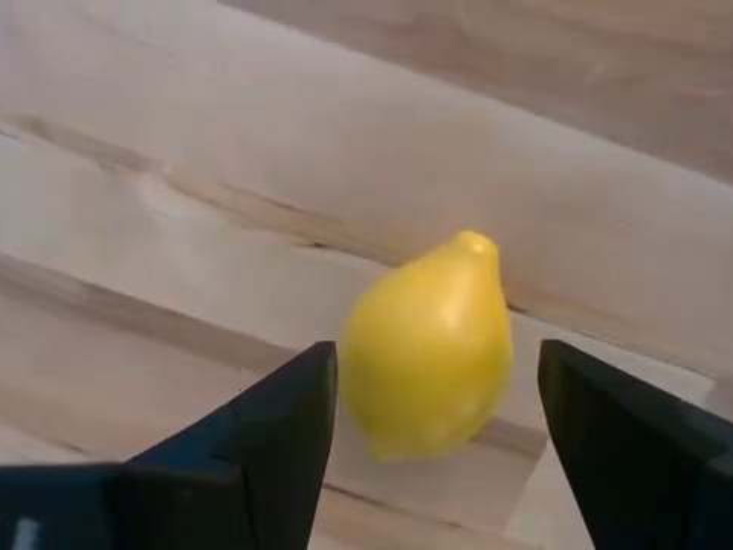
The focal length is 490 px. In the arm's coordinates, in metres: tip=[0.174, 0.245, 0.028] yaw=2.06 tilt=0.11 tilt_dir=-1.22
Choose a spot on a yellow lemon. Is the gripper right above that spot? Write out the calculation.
Yellow lemon: at (425, 367)
Going straight down, the gripper lands at: (438, 344)
Gap right in the picture ≈ -0.003 m
Gap up in the picture ≈ -0.005 m
Picture right, in the arm's axes = (cos(yaw), sin(yaw)) = (cos(2.06), sin(2.06)) = (-0.470, 0.883)
Picture up, in the arm's axes = (-sin(yaw), cos(yaw)) = (-0.883, -0.470)
Move = gap right × picture right + gap up × picture up = -0.003 × (-0.470, 0.883) + (-0.005) × (-0.883, -0.470) = (0.006, 0.000) m
New position = tip + move = (0.174, 0.245) + (0.006, 0.000) = (0.180, 0.245) m
Distance to move = √(0.006² + 0.000²) = 0.006 m
Lined up (within 0.02 m)? 0.006 < 0.02, so yes
